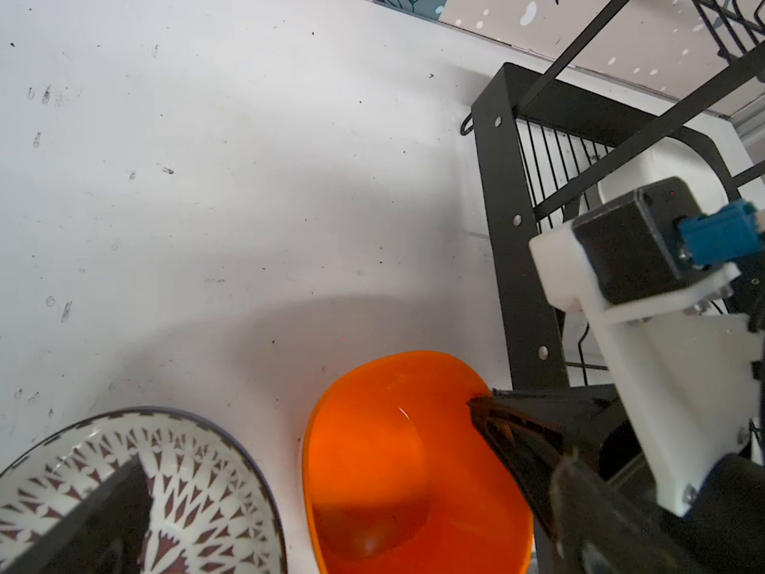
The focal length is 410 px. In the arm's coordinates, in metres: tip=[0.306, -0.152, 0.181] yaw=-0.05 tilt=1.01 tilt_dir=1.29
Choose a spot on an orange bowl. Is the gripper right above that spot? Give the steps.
Orange bowl: at (418, 513)
Spot straight below the gripper: (275, 482)
Error right in the picture ≈ 0.107 m
Error up in the picture ≈ -0.017 m
Picture right, in the arm's axes = (cos(yaw), sin(yaw)) = (cos(-0.05), sin(-0.05)) = (0.999, -0.050)
Picture up, in the arm's axes = (-sin(yaw), cos(yaw)) = (0.050, 0.999)
Move = error right × picture right + error up × picture up = 0.107 × (0.999, -0.050) + (-0.017) × (0.050, 0.999) = (0.106, -0.022) m
New position = tip + move = (0.306, -0.152) + (0.106, -0.022) = (0.412, -0.174) m
Length of the move = √(0.106² + (-0.022)²) = 0.108 m
Lined up (within 0.02 m)? 0.108 ≥ 0.02, so no
